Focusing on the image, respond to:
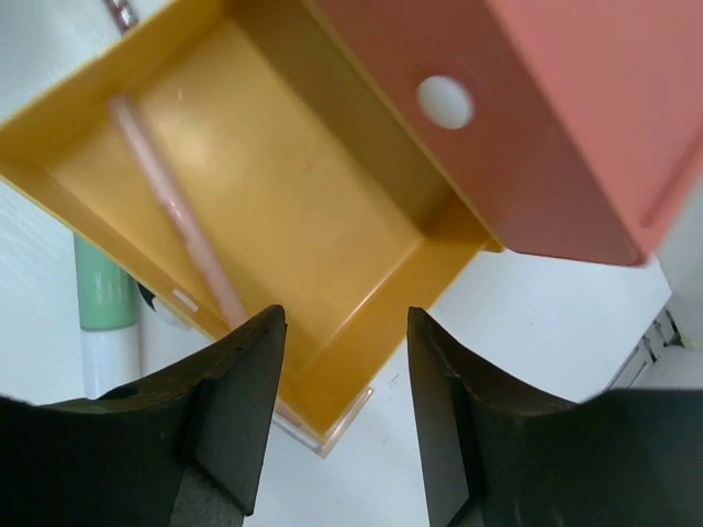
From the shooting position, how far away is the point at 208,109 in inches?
8.71

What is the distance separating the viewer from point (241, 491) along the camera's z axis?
0.318 ft

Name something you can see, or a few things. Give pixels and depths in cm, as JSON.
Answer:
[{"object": "pink pencil", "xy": [176, 214], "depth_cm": 21.9}, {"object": "open yellow drawer", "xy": [330, 198], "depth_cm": 25.4}]

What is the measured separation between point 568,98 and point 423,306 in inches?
5.02

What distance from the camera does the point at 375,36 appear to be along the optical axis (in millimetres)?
155

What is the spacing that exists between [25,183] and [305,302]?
144 millimetres

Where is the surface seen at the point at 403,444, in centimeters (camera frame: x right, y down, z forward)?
(3.8, 16.6, 38.8)

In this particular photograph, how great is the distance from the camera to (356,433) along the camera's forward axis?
365 millimetres

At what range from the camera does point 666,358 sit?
605 mm

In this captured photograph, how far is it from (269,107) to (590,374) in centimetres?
46.7

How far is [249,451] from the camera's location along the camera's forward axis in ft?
0.34

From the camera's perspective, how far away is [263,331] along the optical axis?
0.378 feet

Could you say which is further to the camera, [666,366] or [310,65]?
[666,366]

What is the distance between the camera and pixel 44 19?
9.75 inches

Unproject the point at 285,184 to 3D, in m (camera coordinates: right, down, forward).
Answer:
(-0.043, -0.042, 0.242)

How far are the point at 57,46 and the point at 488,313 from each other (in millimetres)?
389

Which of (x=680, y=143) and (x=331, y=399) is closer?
(x=680, y=143)

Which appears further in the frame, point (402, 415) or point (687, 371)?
point (687, 371)
